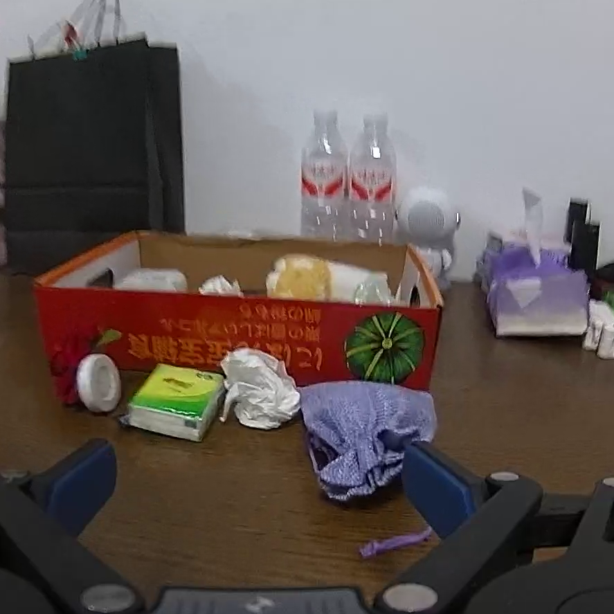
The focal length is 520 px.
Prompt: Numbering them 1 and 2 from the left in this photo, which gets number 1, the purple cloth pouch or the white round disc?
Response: The white round disc.

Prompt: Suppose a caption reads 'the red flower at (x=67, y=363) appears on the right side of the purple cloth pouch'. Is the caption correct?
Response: No.

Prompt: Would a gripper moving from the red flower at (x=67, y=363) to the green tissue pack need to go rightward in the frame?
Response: Yes.

